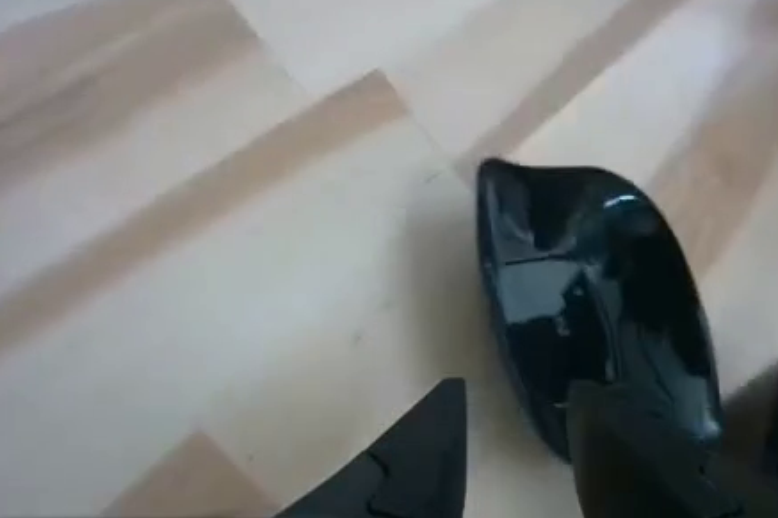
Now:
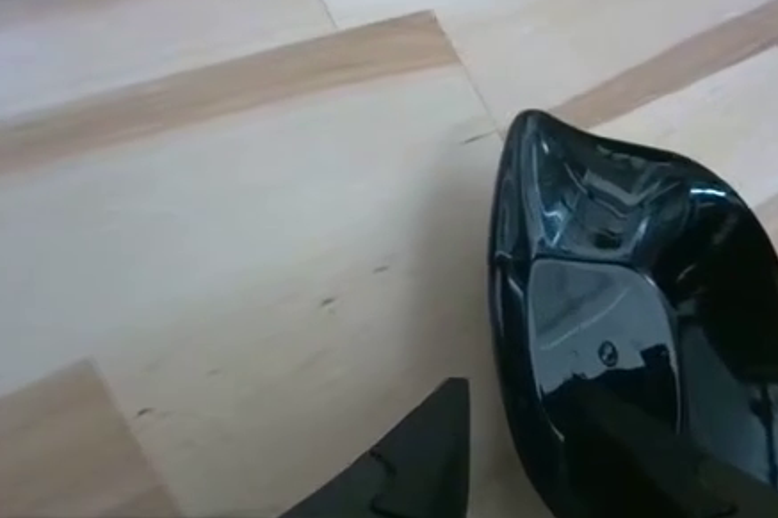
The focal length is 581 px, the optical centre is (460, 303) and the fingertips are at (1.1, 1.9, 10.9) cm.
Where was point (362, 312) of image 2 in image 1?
[383, 339]
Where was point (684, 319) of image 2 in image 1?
[611, 293]
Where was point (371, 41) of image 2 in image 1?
[338, 108]
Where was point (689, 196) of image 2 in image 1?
[609, 203]
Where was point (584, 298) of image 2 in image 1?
[540, 288]
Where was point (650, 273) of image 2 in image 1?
[584, 261]
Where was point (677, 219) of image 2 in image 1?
[600, 220]
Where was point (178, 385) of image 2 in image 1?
[268, 430]
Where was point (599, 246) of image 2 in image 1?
[546, 248]
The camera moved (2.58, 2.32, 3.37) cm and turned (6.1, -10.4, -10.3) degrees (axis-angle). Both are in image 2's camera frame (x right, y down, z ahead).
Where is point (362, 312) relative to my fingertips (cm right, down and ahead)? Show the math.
Match in image 1: (383, 339)
Lens distortion: small
With the camera's turn undone = (383, 339) rotated by (-6.1, 10.4, 10.3) degrees = (477, 396)
Shift in x = 477 - 362 = 115 px
Pixels from centre = 477 - 460 = 17 px
Depth = (focal length * move right - pixels from centre * move ahead) / shift = (581 * 2.58 - 17 * 3.37) / 115 = (1498.98 - 57.29) / 115 = 1441.69 / 115 = 12.5 cm
Right of the camera = (x - centre x) * depth / focal length = (362 - 460) * 12.5 / 581 = -2.1 cm
Down from the camera = (y - centre y) * depth / focal length = (312 - 303) * 12.5 / 581 = 0.2 cm
From the fingertips = (right, down, depth) - fingertips = (-2.1, 0.2, 12.5) - (1.1, 1.9, 10.9) = (-3.2, -1.7, 1.6) cm
If I closed now, would that point be between the fingertips? no
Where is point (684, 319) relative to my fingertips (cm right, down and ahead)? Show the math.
Match in image 1: (611, 293)
Lens distortion: small
With the camera's turn undone = (611, 293) rotated by (-6.1, 10.4, 10.3) degrees = (725, 395)
Shift in y = 395 - 319 = 76 px
Pixels from centre = 395 - 303 = 92 px
Depth = (focal length * move down - pixels from centre * move ahead) / shift = (581 * 2.32 - 92 * 3.37) / 76 = (1347.92 - 310.04) / 76 = 1037.88 / 76 = 13.7 cm
Right of the camera = (x - centre x) * depth / focal length = (684 - 460) * 13.7 / 581 = 5.3 cm
Down from the camera = (y - centre y) * depth / focal length = (319 - 303) * 13.7 / 581 = 0.4 cm
From the fingertips = (right, down, depth) - fingertips = (5.3, 0.4, 13.7) - (1.1, 1.9, 10.9) = (4.2, -1.5, 2.8) cm
If I closed now, would that point be between the fingertips? no
